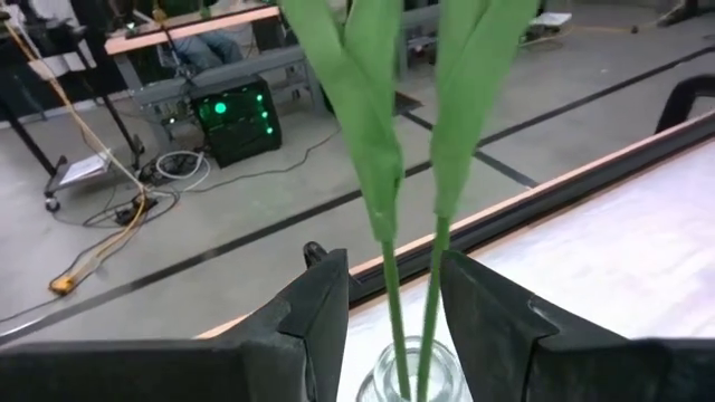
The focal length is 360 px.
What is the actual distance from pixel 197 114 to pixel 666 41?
383.3cm

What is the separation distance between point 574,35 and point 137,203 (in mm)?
4095

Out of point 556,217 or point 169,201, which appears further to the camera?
point 169,201

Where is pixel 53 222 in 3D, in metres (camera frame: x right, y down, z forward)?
(-1.888, 0.112, 2.190)

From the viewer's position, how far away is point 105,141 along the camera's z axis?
3039 millimetres

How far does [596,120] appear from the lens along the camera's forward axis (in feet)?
7.313

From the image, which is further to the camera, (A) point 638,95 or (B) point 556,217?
(A) point 638,95

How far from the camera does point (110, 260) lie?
71.73 inches

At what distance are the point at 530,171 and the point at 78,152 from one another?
3.299 metres

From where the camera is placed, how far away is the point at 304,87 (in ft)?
9.732

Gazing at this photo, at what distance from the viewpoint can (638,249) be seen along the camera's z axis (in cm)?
33.6

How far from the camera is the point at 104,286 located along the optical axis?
5.492 ft

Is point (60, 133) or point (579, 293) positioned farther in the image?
point (60, 133)

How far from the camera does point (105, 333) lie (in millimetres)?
1446

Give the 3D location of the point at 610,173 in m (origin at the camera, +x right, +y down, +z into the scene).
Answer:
(0.292, -0.036, 0.420)

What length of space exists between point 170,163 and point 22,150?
1.891 meters

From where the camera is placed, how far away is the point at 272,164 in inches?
93.58

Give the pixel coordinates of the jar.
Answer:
(416, 374)
